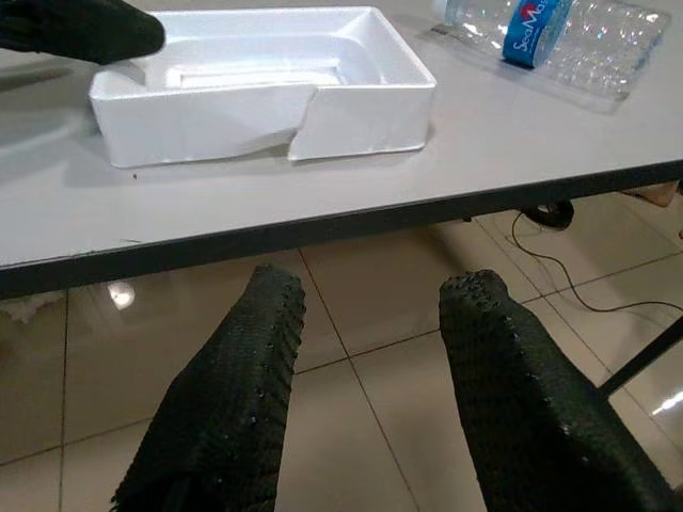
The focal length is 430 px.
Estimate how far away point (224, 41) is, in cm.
25.8
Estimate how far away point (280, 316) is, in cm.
7.7
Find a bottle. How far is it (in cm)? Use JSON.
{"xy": [555, 36], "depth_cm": 29.3}
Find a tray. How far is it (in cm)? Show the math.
Location: (268, 86)
Endpoints: (88, 92), (434, 76)
Apparent size = √((434 - 88)² + (92 - 76)²) = 346 px
Physical size ≈ 15.5 cm
Distance from the camera = focal length · physical size / apparent size = 430 · 15.5 / 346 = 19.3 cm
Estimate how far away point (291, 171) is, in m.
0.20
